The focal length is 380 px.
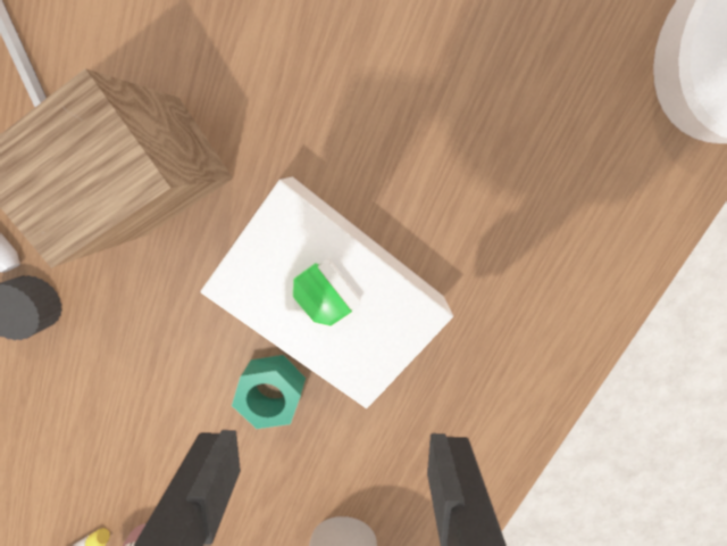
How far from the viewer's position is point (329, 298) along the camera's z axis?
19.5 centimetres

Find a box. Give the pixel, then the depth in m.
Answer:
[370,272], 0.199 m

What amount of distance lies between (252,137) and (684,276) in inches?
54.72

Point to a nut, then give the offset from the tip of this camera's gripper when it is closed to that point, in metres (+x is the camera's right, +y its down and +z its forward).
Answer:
(262, 404), offset (-0.055, 0.020, 0.110)

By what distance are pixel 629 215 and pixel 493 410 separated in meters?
0.15

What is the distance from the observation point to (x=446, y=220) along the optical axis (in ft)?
0.73

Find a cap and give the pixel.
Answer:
(27, 307)

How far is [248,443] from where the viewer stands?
10.68 inches

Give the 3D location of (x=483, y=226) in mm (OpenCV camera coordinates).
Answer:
(70, -27, 224)

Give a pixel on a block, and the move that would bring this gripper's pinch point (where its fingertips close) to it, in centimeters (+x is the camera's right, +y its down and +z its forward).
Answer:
[102, 166], offset (-9.1, -10.7, 0.8)

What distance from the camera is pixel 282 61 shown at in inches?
7.94

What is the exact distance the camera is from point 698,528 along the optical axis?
4.661 feet

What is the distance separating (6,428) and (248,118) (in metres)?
0.28

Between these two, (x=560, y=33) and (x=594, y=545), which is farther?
(x=594, y=545)

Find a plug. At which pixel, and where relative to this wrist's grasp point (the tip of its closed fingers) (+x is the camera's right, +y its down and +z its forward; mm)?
(324,294), offset (-9, -55, 52)

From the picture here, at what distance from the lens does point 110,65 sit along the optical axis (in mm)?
204

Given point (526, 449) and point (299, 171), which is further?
point (526, 449)

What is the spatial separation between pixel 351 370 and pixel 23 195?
0.17 metres

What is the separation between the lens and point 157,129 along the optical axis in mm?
167

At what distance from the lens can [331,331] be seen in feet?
0.69

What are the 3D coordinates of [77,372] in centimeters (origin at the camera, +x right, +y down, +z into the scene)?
(-19.2, 6.7, 25.8)
